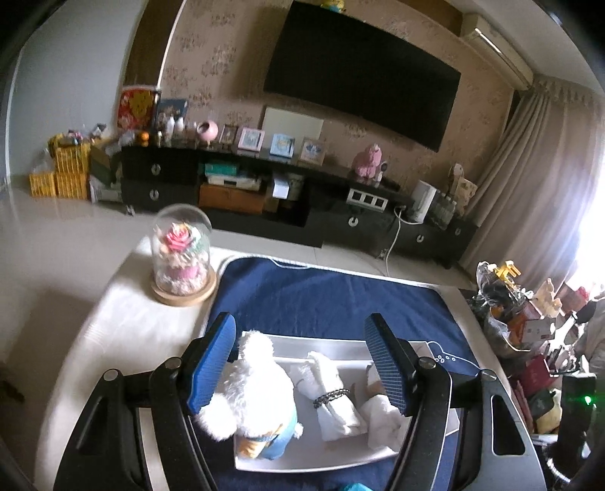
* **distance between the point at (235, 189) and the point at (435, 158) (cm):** 148.7
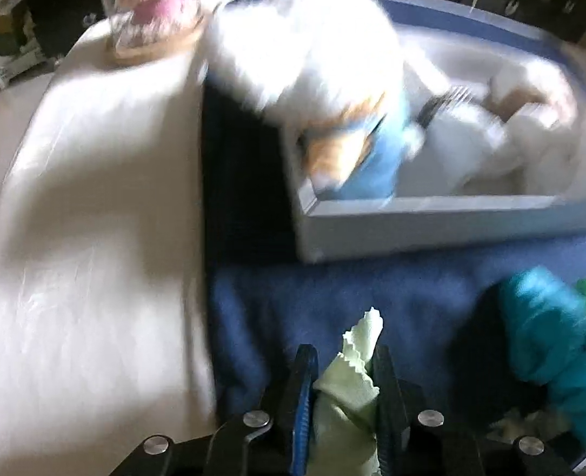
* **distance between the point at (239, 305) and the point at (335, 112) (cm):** 9.9
